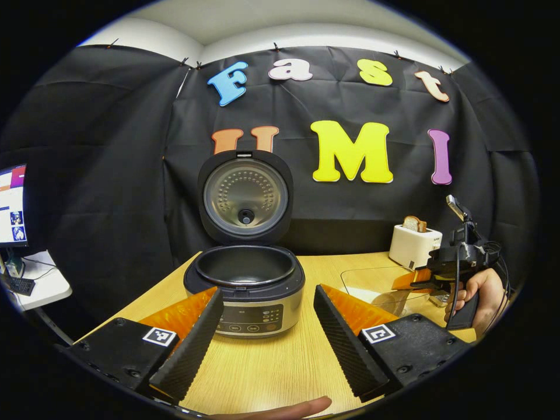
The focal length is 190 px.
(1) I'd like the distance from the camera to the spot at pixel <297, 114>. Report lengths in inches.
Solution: Estimated at 27.6 inches.
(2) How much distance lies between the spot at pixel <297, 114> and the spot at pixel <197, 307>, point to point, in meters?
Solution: Close to 0.820 meters.
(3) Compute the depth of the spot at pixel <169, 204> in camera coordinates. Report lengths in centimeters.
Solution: The depth is 79.1 centimeters.
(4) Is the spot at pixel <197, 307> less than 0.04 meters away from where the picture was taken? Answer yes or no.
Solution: no
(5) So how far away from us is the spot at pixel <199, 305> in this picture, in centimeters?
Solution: The depth is 10.4 centimeters.
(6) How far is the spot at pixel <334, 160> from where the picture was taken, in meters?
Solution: Its depth is about 0.687 meters.
